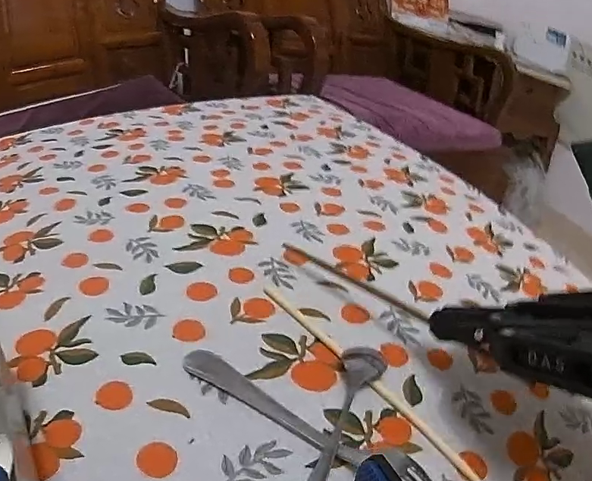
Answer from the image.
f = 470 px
### Estimate how far from the lens point (x=364, y=33) is. (Unit: cm)
Maybe 154.4 centimetres.

### How far does the camera sit from point (x=213, y=257) in cm?
I'd estimate 35.8 centimetres.

### Which lies at a shorter distance from the camera: point (x=386, y=364) or point (x=566, y=183)?
Point (x=386, y=364) is closest.

### When you look at this picture and think about how far things are from the camera, which would you say is nearer, point (x=311, y=318) or point (x=51, y=89)?
Point (x=311, y=318), by the look of it.

### camera to point (x=418, y=208) distance pls
(Unit: cm)
Looks like 48.7 centimetres.

